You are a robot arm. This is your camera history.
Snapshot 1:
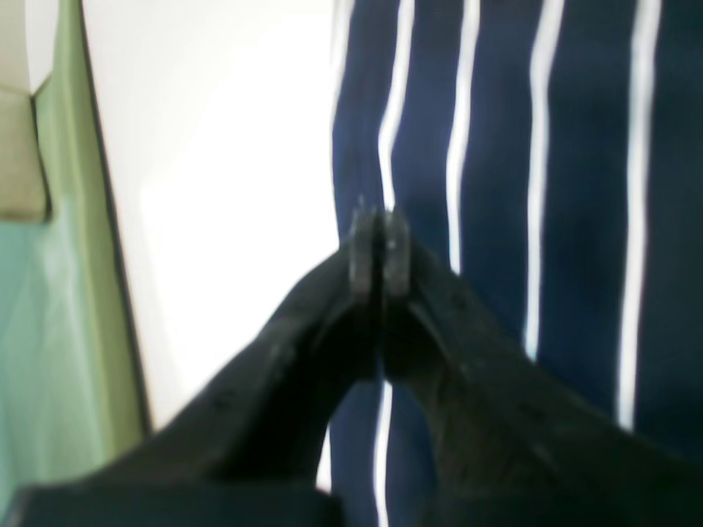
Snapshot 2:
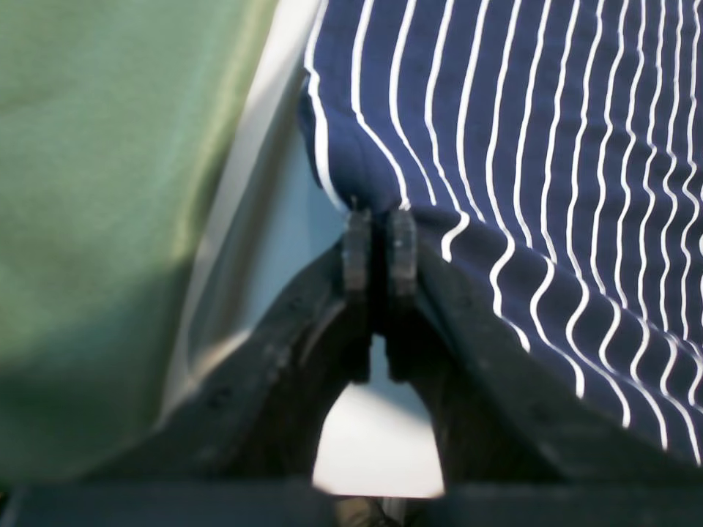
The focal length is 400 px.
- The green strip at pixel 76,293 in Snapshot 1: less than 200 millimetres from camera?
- no
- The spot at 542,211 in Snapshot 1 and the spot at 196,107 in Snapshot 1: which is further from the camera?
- the spot at 196,107 in Snapshot 1
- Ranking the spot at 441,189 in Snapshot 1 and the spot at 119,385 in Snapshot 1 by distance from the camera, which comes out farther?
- the spot at 119,385 in Snapshot 1
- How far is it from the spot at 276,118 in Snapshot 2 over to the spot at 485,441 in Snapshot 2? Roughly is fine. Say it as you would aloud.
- two hundred fourteen millimetres
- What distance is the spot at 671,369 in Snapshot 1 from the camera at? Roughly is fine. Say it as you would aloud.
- one hundred two millimetres
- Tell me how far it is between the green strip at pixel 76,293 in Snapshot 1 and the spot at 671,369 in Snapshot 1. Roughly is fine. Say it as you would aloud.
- three hundred fifteen millimetres
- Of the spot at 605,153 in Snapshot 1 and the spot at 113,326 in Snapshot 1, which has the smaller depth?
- the spot at 605,153 in Snapshot 1
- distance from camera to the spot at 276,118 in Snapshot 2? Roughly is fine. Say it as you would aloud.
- two hundred thirty-three millimetres
